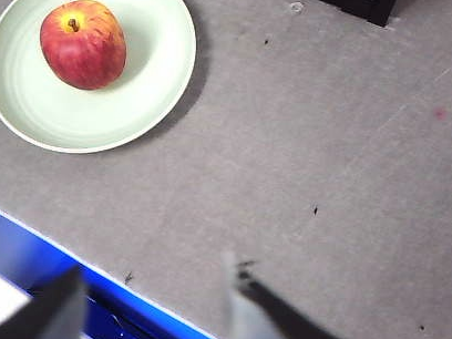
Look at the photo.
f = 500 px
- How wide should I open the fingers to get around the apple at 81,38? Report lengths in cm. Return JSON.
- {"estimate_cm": 6.8}
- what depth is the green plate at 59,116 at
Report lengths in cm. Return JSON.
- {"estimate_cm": 46.2}
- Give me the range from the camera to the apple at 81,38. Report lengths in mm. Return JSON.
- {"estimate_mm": 408}
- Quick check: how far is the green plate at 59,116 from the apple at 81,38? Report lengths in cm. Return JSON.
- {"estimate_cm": 8.4}
